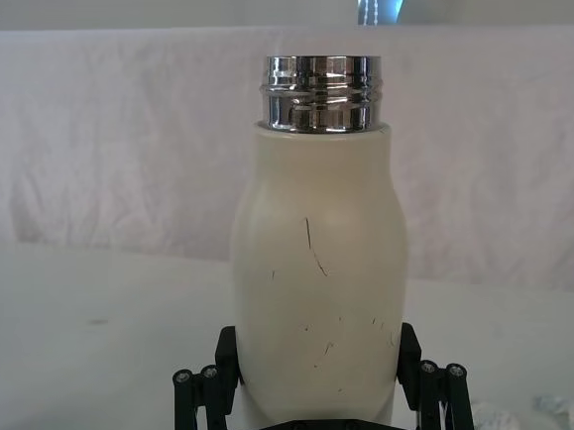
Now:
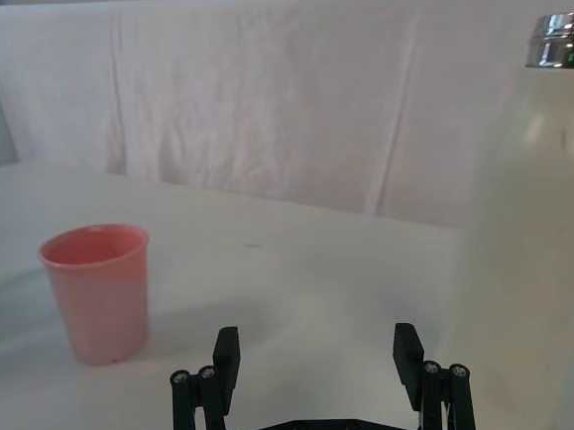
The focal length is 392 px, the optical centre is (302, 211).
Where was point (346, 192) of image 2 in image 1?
[224, 238]
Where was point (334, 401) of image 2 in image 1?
out of view
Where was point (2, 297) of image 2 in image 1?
out of view
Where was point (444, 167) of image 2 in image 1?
hidden
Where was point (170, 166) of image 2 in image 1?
[25, 220]
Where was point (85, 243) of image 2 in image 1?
out of view
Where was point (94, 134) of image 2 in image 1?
out of view
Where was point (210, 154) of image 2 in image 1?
[72, 203]
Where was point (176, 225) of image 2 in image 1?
[9, 301]
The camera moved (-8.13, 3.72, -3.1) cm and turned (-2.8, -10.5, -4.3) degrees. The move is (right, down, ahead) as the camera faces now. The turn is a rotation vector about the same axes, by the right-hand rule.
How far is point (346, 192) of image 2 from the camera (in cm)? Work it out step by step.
In image 1: (224, 238)
Lens distortion: small
Without the rotation = (224, 238) rotated by (2.8, 10.5, 4.3) degrees = (296, 215)
Shift in x = 296 - 346 = -50 px
Pixels from centre = 296 - 302 = -6 px
Depth = (focal length × move right - pixels from centre × move ahead) / shift = (392 × (-8.13) - (-6) × (-3.1)) / (-50) = (-3186.96 - 18.6) / (-50) = -3205.56 / (-50) = 64.1 cm
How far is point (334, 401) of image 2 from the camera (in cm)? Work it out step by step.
In image 1: out of view, so can't triangulate
Depth by eye ≈ 24.8 cm
